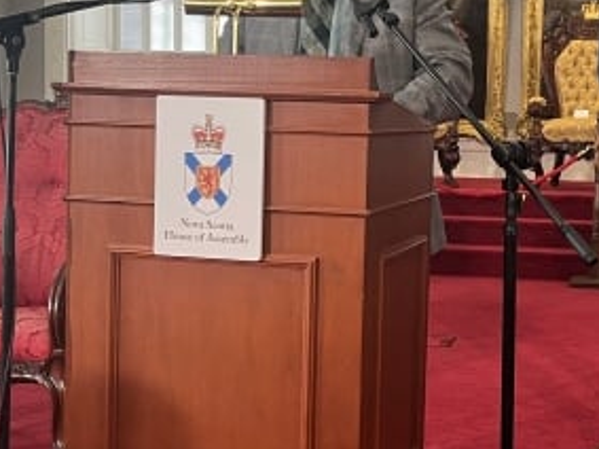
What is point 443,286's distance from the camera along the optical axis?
686 centimetres

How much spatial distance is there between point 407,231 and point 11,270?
2.36 ft

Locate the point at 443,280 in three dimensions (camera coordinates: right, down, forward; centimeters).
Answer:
(84, 33, 711)

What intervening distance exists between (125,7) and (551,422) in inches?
274

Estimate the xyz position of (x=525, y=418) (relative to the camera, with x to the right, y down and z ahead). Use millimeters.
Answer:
(722, 616, 3887)

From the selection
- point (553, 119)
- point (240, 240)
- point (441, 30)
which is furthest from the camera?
point (553, 119)

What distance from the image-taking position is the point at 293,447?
2.05 meters

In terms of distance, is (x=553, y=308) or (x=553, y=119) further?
(x=553, y=119)

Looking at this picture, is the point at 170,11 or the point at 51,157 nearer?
the point at 51,157

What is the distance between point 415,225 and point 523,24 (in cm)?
708

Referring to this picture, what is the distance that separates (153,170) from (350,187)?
348 mm

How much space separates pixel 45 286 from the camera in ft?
11.8

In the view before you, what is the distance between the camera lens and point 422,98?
2348 millimetres

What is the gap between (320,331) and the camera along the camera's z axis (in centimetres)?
201

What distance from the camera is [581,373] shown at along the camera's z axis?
4.59 meters

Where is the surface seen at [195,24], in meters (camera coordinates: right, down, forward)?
(-0.85, -1.64, 10.00)

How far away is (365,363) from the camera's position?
6.61 ft

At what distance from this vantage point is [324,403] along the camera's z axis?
2032 millimetres

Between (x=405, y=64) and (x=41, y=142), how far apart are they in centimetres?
144

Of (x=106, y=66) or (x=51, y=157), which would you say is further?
(x=51, y=157)

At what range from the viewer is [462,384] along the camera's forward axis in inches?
173

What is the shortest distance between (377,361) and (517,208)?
0.36 m

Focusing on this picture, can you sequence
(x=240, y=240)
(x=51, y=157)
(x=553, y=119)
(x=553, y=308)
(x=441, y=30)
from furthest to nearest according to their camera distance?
(x=553, y=119) > (x=553, y=308) > (x=51, y=157) > (x=441, y=30) > (x=240, y=240)
